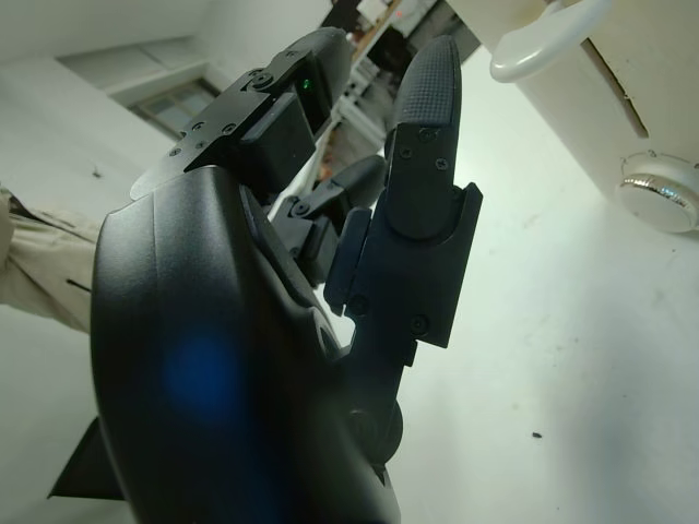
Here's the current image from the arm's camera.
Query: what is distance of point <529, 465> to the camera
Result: 0.14m.
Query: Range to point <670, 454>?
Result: 0.10m.
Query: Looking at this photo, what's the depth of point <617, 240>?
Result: 0.16m.
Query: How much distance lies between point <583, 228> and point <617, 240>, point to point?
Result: 0.02m.
